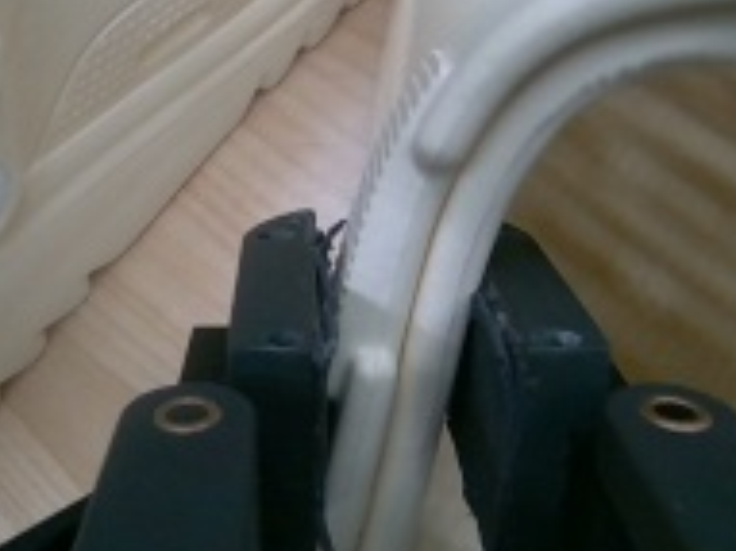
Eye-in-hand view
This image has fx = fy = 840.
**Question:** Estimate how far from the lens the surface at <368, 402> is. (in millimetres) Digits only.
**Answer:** 90

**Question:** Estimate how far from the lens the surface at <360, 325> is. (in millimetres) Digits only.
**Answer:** 90

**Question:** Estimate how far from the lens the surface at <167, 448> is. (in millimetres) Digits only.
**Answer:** 67

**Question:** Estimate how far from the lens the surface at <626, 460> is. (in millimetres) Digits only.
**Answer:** 69

